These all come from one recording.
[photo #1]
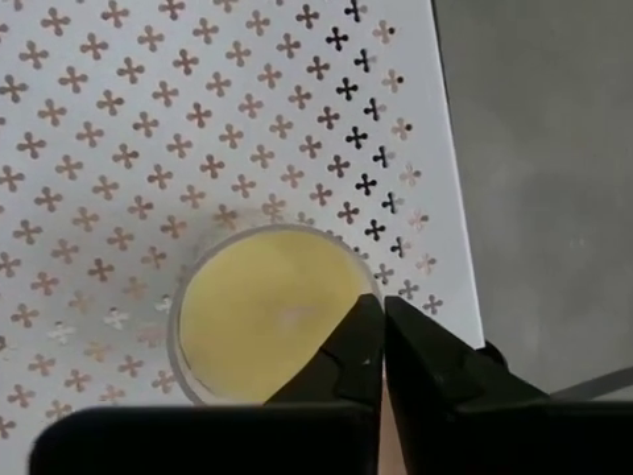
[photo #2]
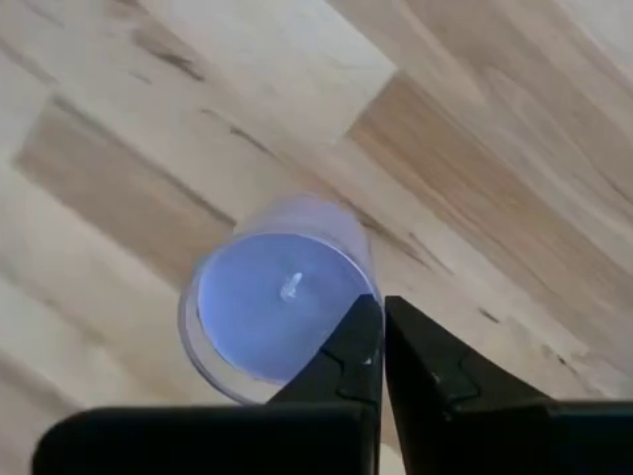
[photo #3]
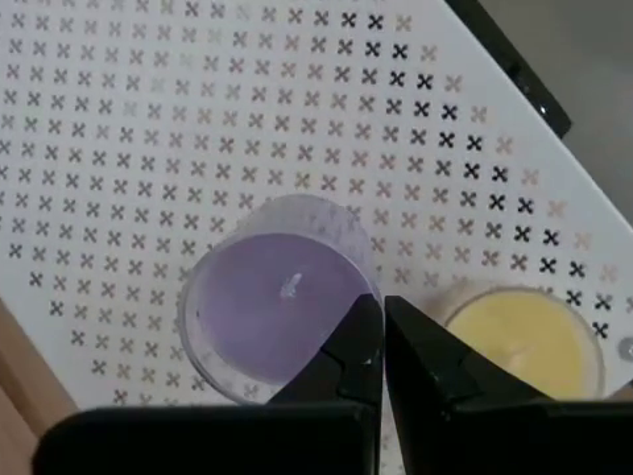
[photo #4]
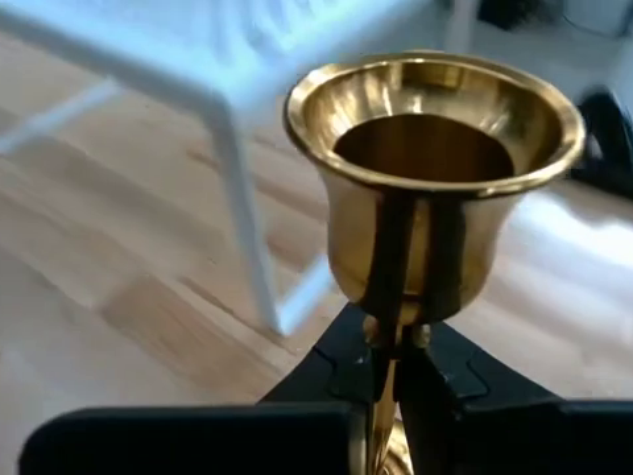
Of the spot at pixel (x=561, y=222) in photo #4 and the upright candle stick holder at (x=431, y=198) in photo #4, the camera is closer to the upright candle stick holder at (x=431, y=198) in photo #4.
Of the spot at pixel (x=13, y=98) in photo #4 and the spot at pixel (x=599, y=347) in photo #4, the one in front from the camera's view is the spot at pixel (x=599, y=347) in photo #4.
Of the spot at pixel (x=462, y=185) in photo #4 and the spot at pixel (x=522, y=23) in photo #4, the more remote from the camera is the spot at pixel (x=522, y=23) in photo #4.
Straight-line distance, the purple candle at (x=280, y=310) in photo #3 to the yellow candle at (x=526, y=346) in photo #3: 0.07 m.
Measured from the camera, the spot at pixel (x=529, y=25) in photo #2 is 0.15 m away.
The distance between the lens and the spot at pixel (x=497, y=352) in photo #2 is 0.19 m.
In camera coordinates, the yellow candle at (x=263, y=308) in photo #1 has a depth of 0.11 m.
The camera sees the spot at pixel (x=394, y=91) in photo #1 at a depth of 0.14 m.
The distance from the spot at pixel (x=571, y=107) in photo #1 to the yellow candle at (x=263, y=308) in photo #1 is 1.51 m.
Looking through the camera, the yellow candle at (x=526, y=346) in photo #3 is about 0.12 m away.
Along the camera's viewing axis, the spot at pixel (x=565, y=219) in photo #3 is 0.16 m out.
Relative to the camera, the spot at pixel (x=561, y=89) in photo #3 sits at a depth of 1.08 m.
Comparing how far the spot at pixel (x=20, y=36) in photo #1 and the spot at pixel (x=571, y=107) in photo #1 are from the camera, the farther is the spot at pixel (x=571, y=107) in photo #1.
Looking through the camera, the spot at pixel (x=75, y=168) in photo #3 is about 0.19 m away.
